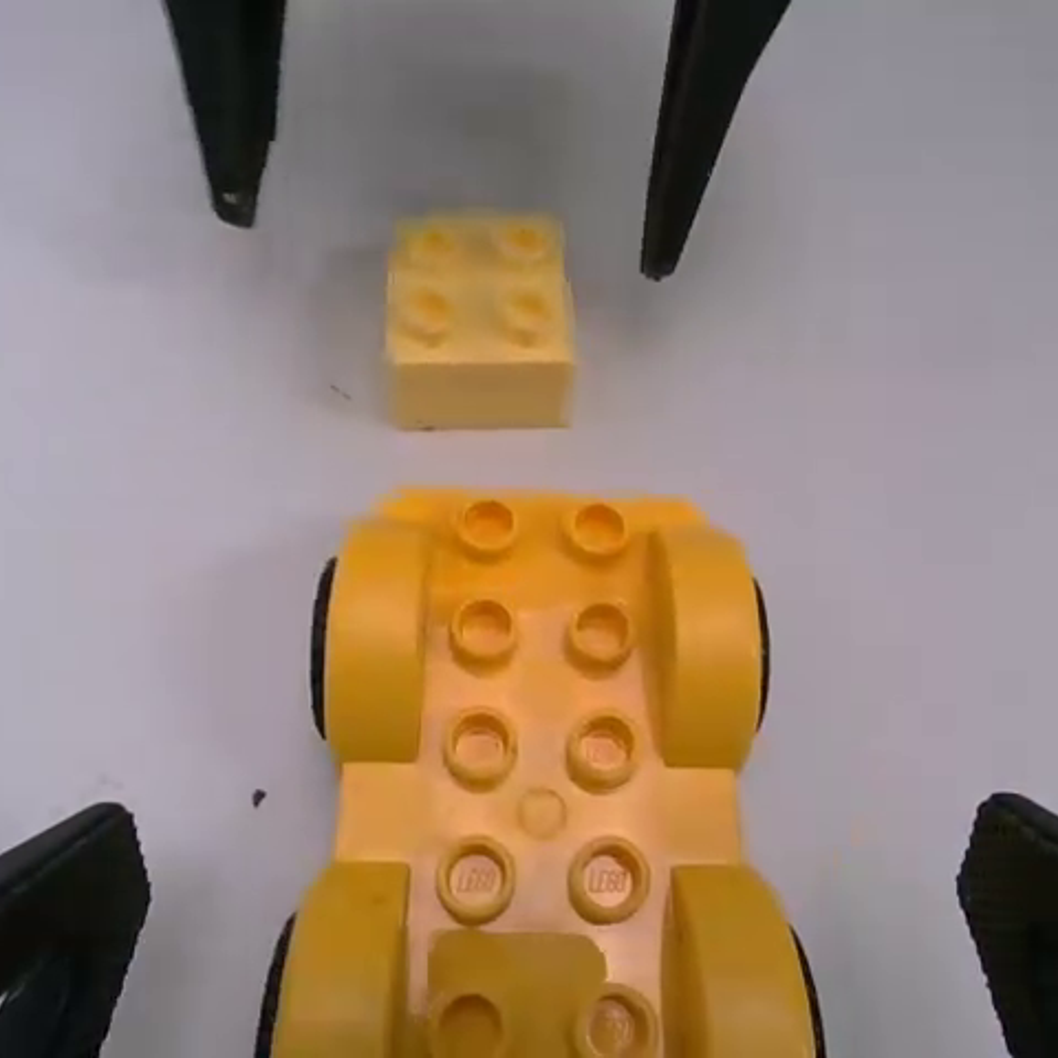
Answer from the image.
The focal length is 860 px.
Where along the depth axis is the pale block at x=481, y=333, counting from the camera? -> 14.7 centimeters
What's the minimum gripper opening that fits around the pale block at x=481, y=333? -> 3.2 centimeters
